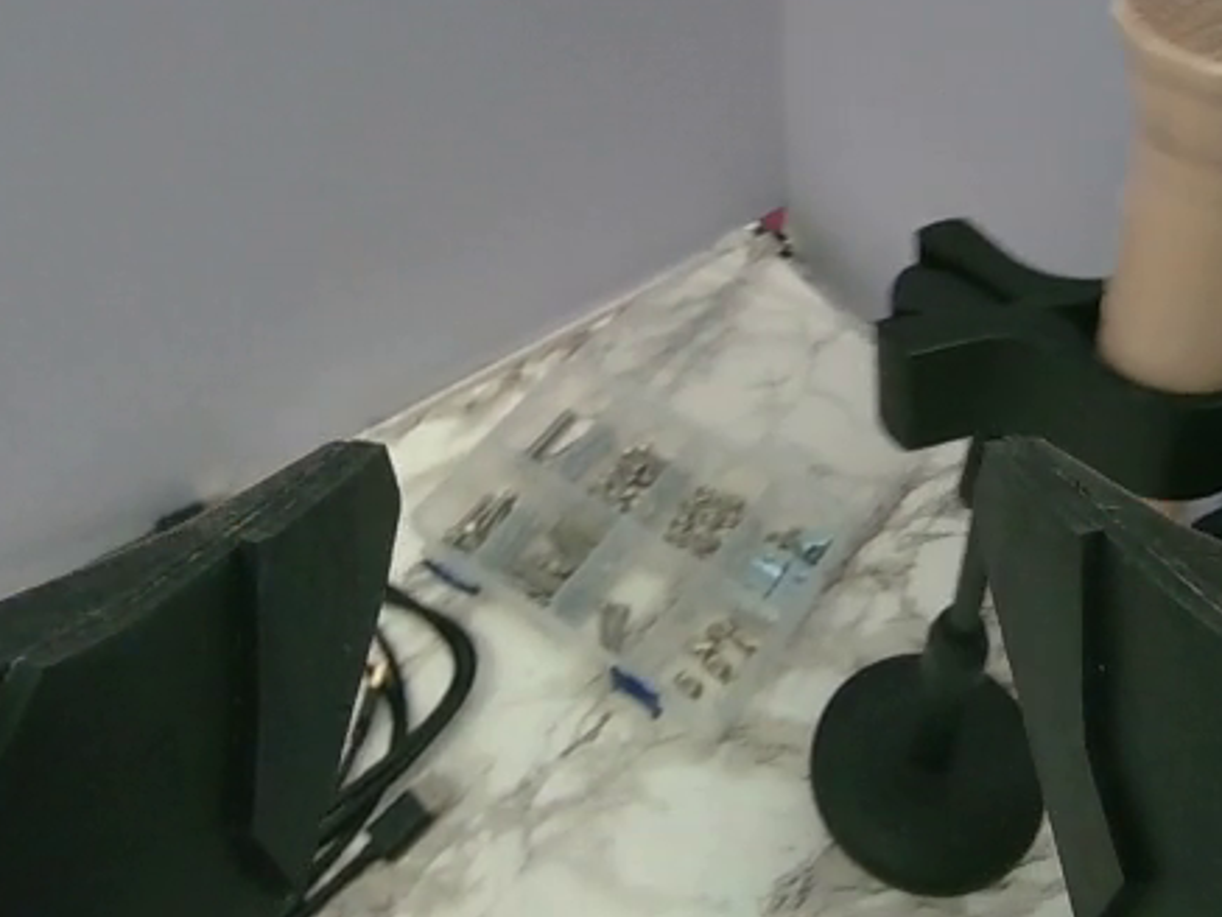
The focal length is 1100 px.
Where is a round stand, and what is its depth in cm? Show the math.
Position in the image: (935, 828)
Opposite edges: (894, 657), (951, 894)
Span in pixels = √((951 - 894)² + (894 - 657)²) = 244 px
Real span ≈ 10.6 cm
Distance from the camera = focal length · real span / span in pixels = 1100 · 10.6 / 244 = 47.8 cm
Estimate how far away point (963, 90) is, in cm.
57.4
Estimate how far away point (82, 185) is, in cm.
47.9
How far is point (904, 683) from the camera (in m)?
0.532
